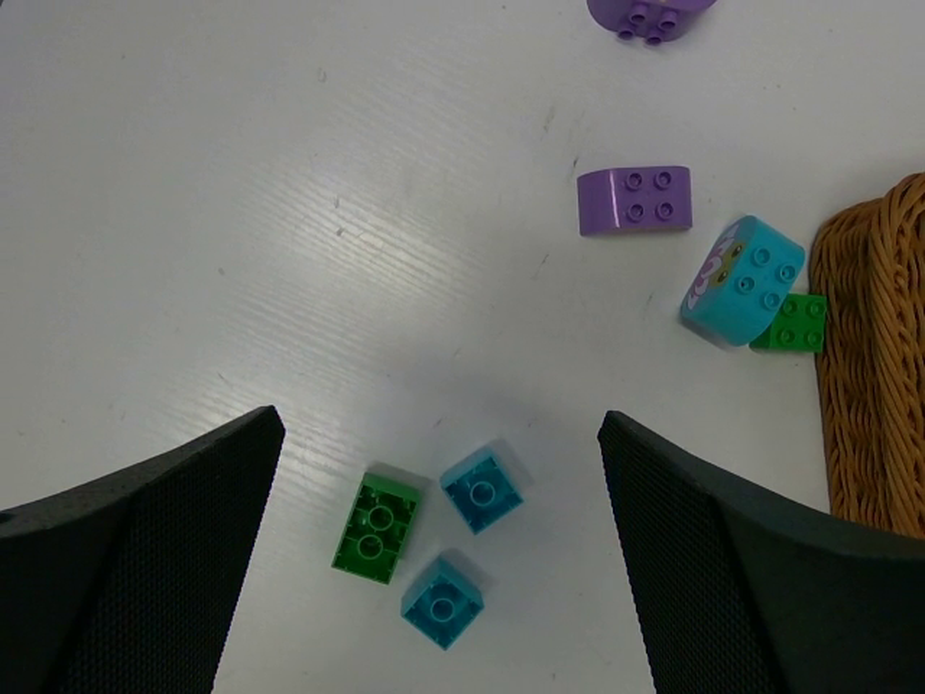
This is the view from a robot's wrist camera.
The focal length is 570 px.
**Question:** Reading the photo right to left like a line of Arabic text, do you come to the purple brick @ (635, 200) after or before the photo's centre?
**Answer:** before

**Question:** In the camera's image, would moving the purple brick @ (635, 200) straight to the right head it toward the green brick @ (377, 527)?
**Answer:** no

